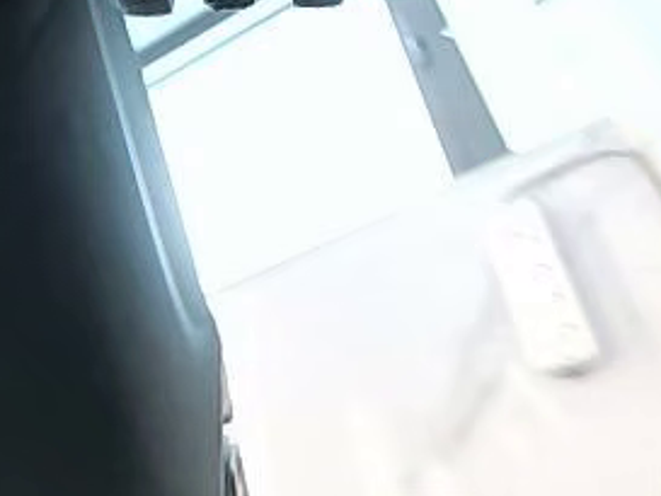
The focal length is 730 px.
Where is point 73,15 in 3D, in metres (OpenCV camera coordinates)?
(-0.018, -0.017, 0.050)

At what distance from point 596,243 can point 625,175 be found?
0.095 m

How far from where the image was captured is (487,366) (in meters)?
0.851

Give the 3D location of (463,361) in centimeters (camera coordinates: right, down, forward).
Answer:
(14.7, 12.4, 87.1)

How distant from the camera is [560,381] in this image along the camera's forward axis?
80.4cm

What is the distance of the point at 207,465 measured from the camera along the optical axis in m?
0.065

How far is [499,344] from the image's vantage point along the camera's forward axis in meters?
0.858

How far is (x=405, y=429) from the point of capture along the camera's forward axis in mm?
865

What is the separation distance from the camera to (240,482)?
0.285 feet

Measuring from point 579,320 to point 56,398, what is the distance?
0.803 m

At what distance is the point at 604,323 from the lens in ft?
2.661

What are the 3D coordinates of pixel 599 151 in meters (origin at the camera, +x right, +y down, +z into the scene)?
(0.328, -0.121, 0.928)

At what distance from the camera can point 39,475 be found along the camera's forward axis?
0.053 meters

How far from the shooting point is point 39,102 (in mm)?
47
